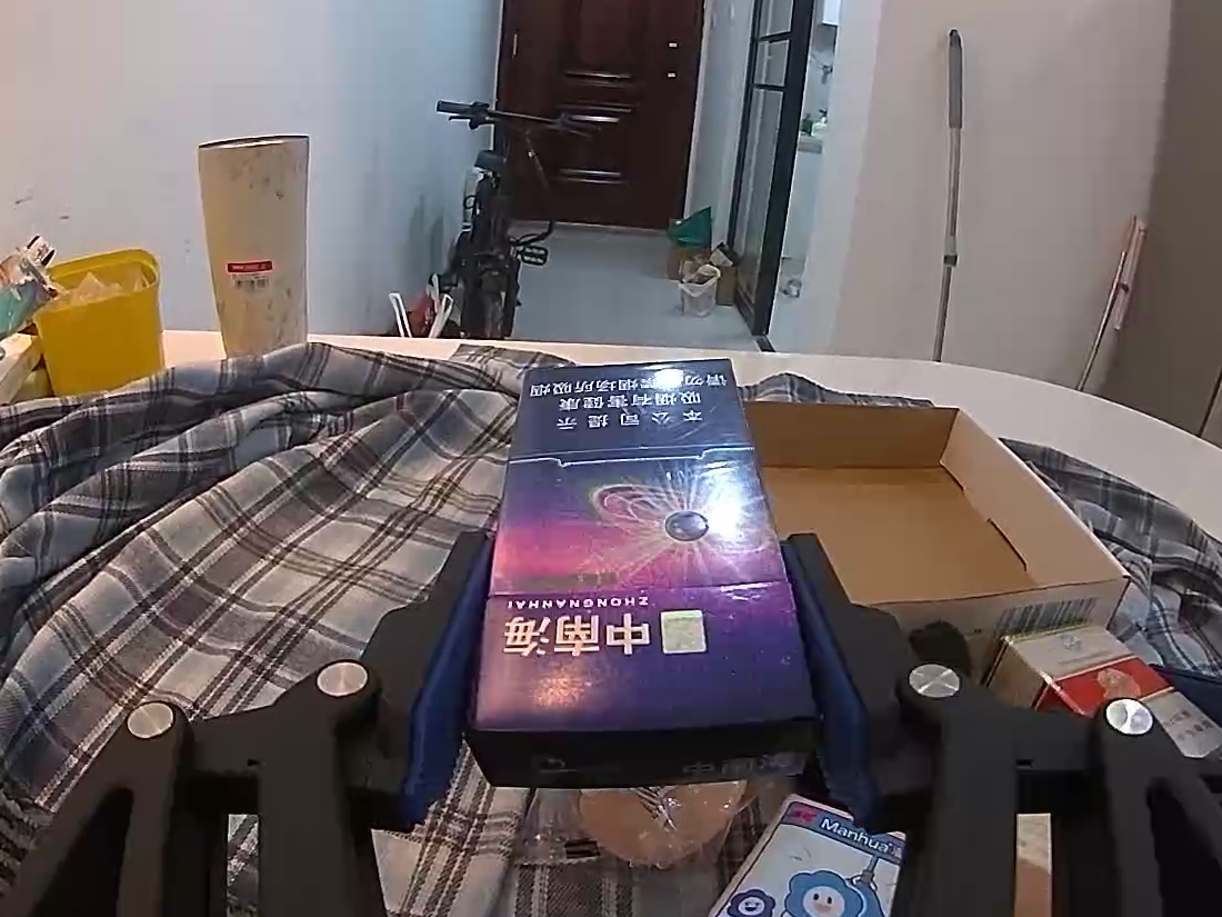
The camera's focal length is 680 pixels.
- width of the purple cigarette pack: 4.7 centimeters
- closer to camera (the yellow plastic container vs the blue checked cloth): the blue checked cloth
